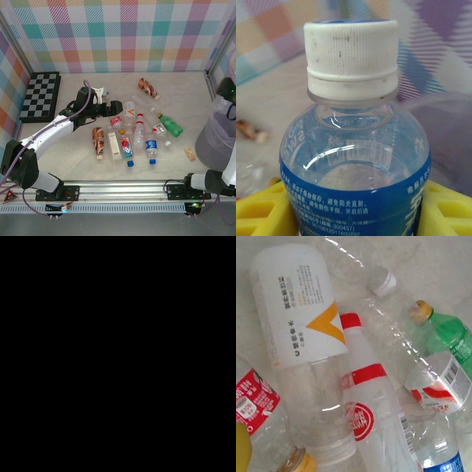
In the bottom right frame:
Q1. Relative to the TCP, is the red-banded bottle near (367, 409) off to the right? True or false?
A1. False

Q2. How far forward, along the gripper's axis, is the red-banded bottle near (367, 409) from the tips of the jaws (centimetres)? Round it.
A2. 14 centimetres

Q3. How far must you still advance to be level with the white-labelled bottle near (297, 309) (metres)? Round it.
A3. 0.14 metres

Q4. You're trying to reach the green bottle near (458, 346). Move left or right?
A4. Right

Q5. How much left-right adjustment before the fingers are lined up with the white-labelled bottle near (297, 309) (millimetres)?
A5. Left: 75 millimetres

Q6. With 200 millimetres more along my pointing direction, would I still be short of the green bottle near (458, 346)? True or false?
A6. True

